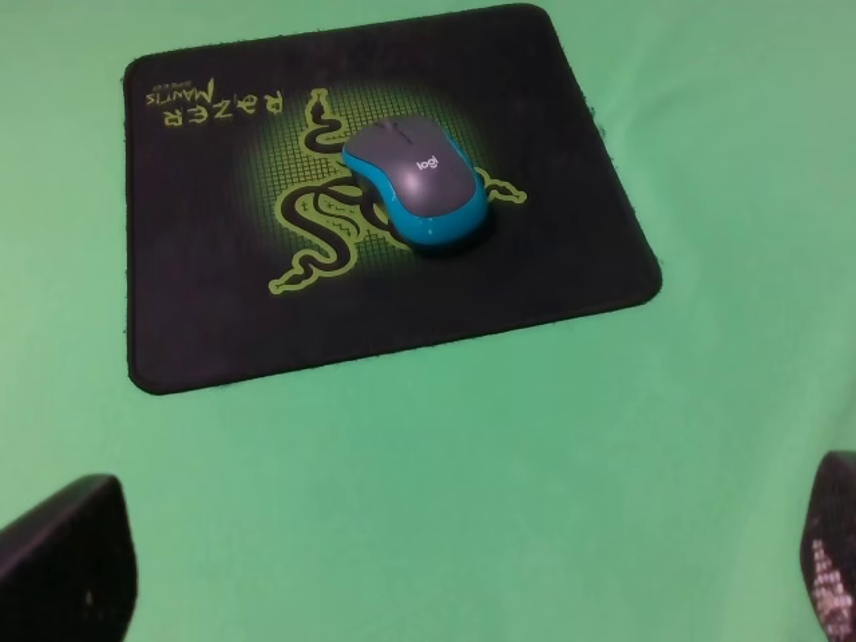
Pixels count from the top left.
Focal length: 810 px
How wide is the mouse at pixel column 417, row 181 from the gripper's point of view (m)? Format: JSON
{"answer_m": 0.052}
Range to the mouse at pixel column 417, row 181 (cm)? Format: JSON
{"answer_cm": 41.7}
